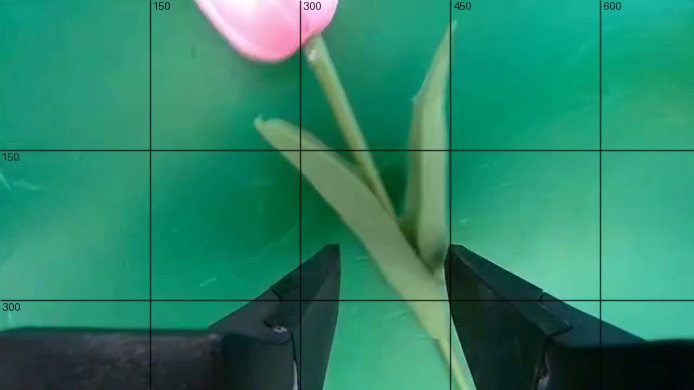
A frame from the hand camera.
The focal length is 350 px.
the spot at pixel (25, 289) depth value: 11.6 cm.
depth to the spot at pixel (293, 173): 11.6 cm.
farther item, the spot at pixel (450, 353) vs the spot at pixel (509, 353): The spot at pixel (450, 353).
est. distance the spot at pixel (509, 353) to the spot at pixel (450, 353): 8.7 cm.
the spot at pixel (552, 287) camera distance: 14.2 cm.
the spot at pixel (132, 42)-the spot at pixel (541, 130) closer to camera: The spot at pixel (132, 42).
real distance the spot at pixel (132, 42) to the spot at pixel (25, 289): 8.9 cm.
